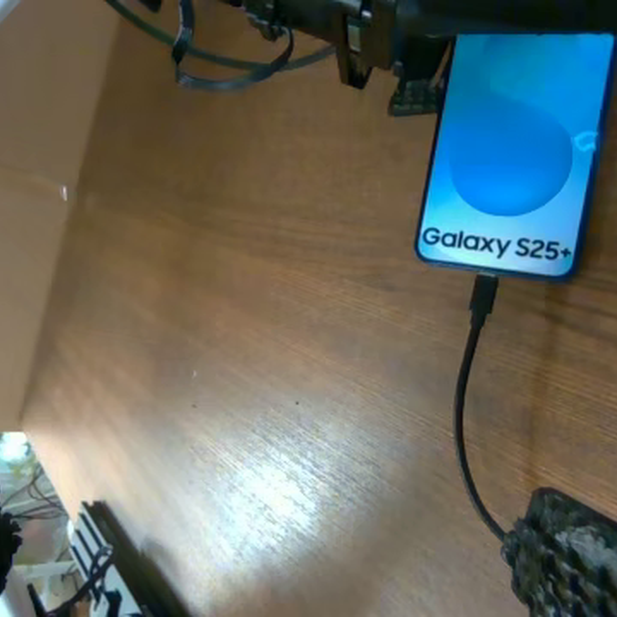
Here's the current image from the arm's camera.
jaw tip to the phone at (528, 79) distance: 274 mm
